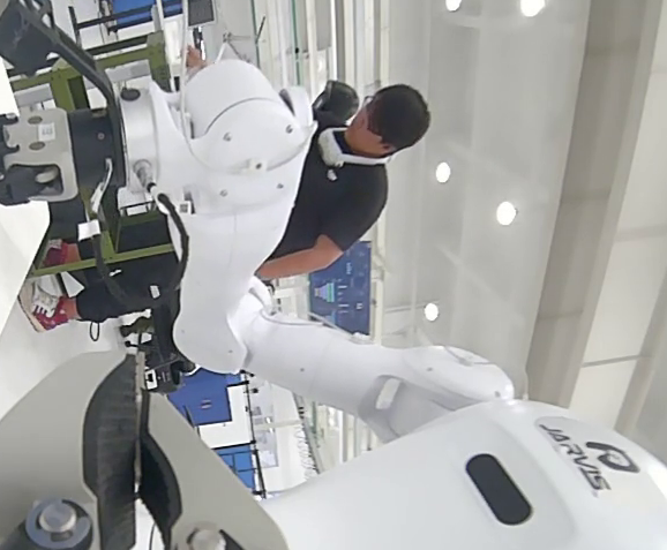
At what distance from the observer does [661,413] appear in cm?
408.3

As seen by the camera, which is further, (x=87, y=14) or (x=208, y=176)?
(x=87, y=14)

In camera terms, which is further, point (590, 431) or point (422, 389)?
point (422, 389)

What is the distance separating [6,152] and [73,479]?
367 millimetres

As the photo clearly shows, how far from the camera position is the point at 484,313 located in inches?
220.97

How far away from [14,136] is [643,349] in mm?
4476

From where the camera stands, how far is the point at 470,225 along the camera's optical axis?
218.78 inches

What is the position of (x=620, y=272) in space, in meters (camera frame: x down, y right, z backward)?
(0.020, 1.726, -4.118)

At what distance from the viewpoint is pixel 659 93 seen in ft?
11.692

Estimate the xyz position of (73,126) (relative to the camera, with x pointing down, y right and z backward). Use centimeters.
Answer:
(-11.3, -18.4, -39.6)

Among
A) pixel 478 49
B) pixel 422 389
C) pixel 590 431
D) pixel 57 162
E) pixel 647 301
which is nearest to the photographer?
pixel 57 162

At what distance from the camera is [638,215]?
12.845ft

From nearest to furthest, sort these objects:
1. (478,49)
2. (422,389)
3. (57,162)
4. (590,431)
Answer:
1. (57,162)
2. (590,431)
3. (422,389)
4. (478,49)

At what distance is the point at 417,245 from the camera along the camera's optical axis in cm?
621.1

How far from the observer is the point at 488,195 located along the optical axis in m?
5.375

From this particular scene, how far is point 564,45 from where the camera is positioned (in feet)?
14.445

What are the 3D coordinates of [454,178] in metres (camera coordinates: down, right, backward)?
(-0.830, 1.025, -5.781)

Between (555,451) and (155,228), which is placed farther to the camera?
(155,228)

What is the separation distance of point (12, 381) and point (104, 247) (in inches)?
24.80

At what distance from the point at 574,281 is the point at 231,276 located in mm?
4500

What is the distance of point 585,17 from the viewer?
422.3cm

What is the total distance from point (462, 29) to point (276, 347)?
5217 millimetres

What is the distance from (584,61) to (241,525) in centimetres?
467.4
